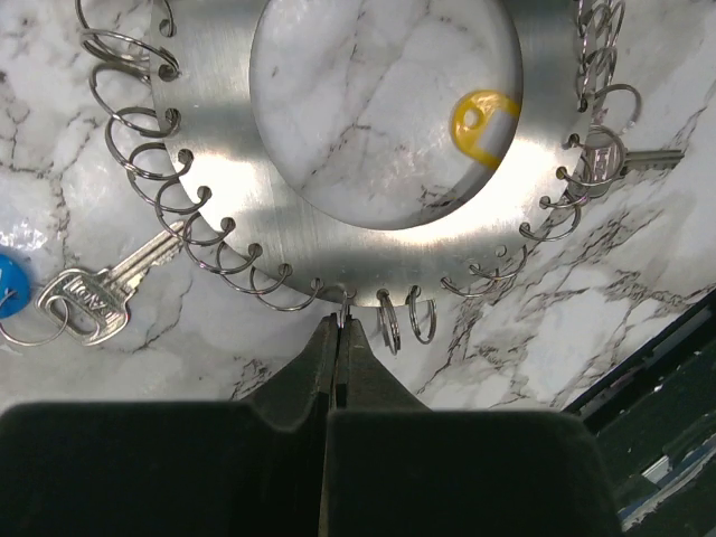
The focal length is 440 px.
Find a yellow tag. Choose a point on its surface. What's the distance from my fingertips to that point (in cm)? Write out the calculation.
Where the fingertips would meet: pixel (342, 329), depth ≈ 14.9 cm
Yellow tag: pixel (481, 105), depth ≈ 14.7 cm
Forward = object depth - fingertip depth = 14.7 - 14.9 = -0.2 cm
Right of the fingertips ≈ 4.7 cm
Down from the fingertips ≈ -7.5 cm
Total distance = √(forward² + right² + down²) = √((-0.2)² + 4.7² + (-7.5)²) = 8.9 cm
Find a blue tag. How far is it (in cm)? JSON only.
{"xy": [13, 280], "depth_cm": 12.8}
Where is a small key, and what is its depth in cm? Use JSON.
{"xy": [101, 295], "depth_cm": 13.8}
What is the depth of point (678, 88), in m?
0.16
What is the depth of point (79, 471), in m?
0.03
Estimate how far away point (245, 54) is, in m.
0.12
